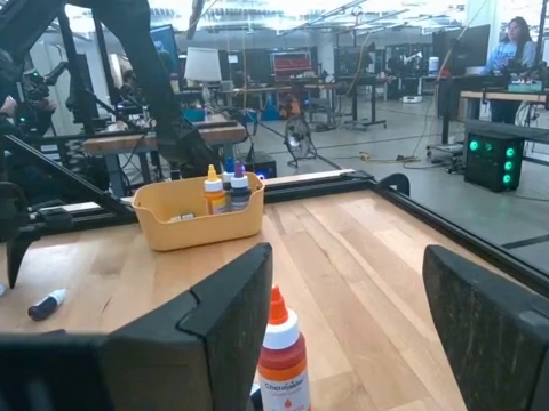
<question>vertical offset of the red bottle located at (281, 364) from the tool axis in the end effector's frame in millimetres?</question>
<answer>128 down</answer>
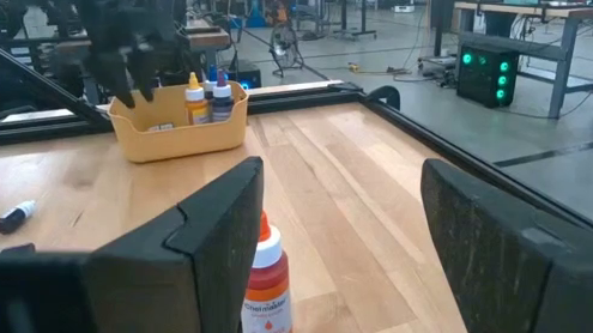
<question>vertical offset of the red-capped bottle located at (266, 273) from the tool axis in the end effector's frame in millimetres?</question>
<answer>121 down</answer>
